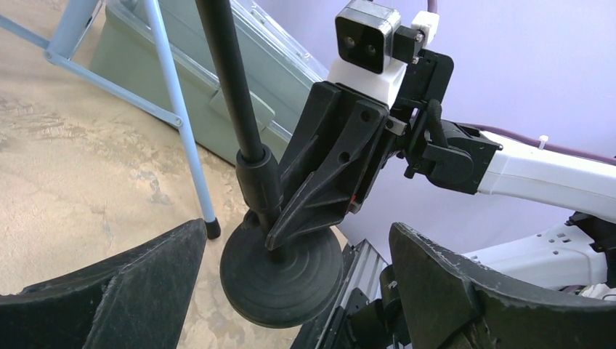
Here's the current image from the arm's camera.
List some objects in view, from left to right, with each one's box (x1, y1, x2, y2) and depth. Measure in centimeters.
- light blue metal stand: [0, 0, 219, 232], 31.0 cm
- green plastic storage box: [89, 0, 327, 164], 48.7 cm

